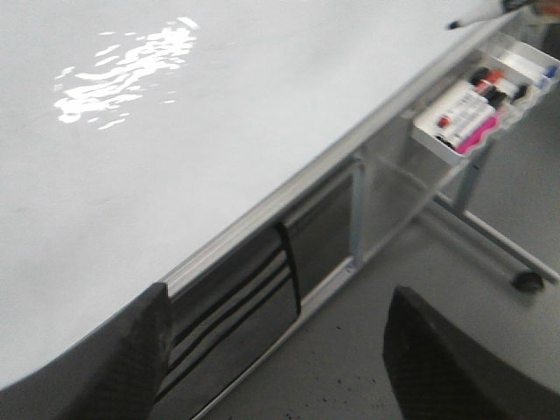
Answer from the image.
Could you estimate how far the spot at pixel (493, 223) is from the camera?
128.8 cm
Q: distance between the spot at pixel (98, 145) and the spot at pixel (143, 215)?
6.0 cm
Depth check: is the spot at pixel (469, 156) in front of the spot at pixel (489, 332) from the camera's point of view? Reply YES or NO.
YES
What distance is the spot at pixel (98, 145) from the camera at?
30.9 cm
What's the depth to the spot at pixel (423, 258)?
125.1 cm
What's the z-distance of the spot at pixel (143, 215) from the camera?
33.0 cm
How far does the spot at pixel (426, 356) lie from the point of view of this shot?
8.9 cm
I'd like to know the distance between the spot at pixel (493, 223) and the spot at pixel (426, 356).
134.3 cm
